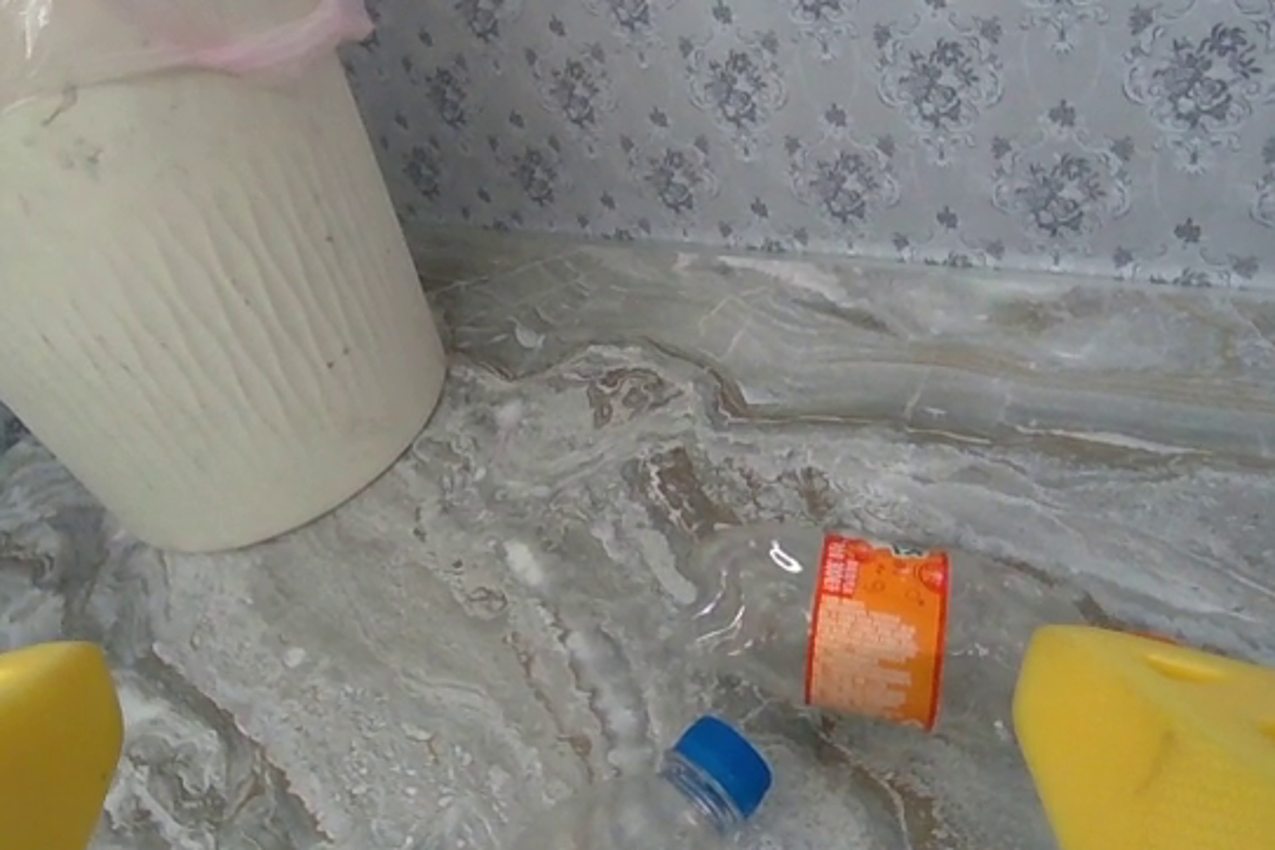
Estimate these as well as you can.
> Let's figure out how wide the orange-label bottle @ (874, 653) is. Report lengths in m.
0.041
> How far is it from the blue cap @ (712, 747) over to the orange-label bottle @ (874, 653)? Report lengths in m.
0.060
